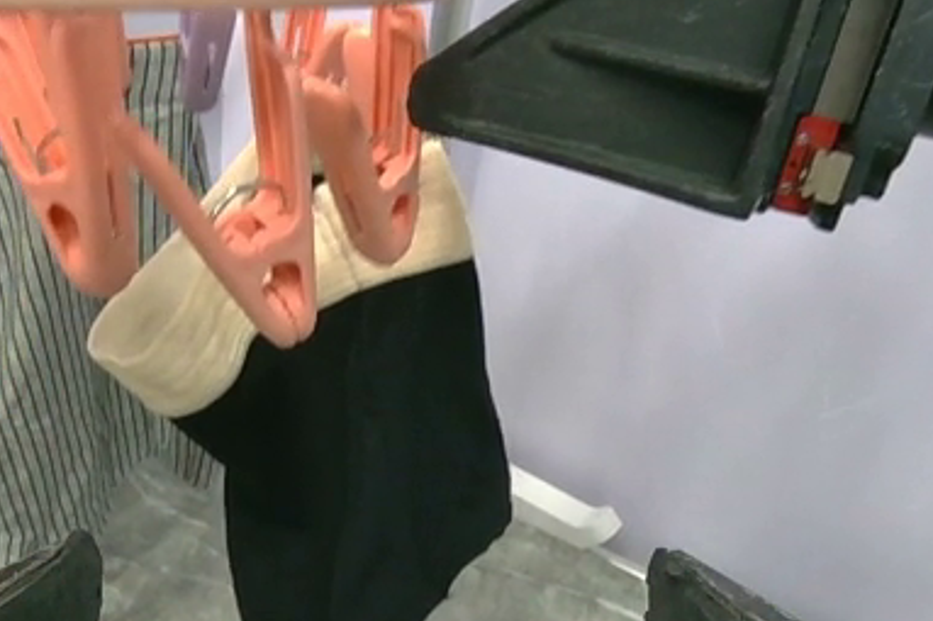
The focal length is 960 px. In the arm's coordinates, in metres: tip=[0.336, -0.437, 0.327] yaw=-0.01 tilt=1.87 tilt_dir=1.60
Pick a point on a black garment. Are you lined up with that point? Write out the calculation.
Black garment: at (366, 476)
Going straight down, the gripper lands: below the image
Error right in the image ≈ 0.001 m
Error up in the image ≈ 0.160 m
Image right, in the arm's axes = (cos(yaw), sin(yaw)) = (cos(-0.01), sin(-0.01)) = (1.000, -0.010)
Image up, in the arm's axes = (-sin(yaw), cos(yaw)) = (0.010, 1.000)
Move = error right · image right + error up · image up = 0.001 · (1.000, -0.010) + 0.160 · (0.010, 1.000) = (0.003, 0.160) m
Target = tip + move = (0.336, -0.437) + (0.003, 0.160) = (0.339, -0.277) m
Distance to move = √(0.003² + 0.160²) = 0.160 m
Lined up (within 0.02 m)? 0.160 ≥ 0.02, so no
